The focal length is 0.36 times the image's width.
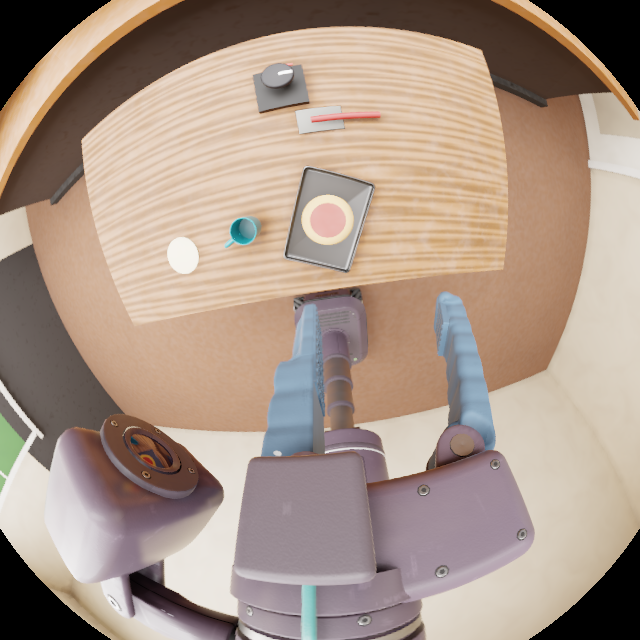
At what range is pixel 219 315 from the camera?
1517 mm

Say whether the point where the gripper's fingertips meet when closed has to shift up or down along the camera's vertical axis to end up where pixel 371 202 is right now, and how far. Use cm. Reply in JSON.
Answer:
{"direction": "up", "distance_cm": 26.5}

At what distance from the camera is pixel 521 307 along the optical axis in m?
1.51

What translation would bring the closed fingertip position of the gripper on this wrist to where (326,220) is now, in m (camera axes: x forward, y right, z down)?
(0.269, 0.014, -0.219)

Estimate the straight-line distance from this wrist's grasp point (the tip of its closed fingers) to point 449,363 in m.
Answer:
0.11

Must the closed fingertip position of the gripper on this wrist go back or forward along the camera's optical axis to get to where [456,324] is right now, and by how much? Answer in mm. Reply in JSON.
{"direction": "back", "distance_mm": 67}

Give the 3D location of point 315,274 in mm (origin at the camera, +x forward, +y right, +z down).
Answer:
(552, -11, -110)

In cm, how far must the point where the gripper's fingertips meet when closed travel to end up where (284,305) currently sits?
130.8

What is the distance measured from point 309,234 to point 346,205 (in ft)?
0.35

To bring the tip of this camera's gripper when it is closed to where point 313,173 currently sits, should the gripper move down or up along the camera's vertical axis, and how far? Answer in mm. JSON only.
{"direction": "up", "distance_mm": 316}

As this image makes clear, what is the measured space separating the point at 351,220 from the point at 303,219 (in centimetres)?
10.6

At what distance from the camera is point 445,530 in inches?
1.55

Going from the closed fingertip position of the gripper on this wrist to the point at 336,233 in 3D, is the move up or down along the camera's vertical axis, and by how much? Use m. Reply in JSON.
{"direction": "up", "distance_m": 0.194}

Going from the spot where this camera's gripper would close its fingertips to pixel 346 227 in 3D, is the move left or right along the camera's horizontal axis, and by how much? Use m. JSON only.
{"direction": "right", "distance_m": 0.059}

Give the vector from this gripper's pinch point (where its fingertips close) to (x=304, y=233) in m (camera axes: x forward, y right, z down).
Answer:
(0.292, -0.035, -0.197)

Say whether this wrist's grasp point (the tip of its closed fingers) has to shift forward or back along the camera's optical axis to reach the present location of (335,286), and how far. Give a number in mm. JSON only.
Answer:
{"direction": "forward", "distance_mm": 365}

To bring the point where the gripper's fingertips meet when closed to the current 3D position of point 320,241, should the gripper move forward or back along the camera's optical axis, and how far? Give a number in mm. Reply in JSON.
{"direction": "forward", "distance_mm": 297}

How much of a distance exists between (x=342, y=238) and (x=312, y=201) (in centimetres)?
10.8

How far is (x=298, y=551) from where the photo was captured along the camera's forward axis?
0.101ft

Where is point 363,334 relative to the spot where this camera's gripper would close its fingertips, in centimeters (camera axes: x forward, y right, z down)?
(120.2, 26.9, 8.9)
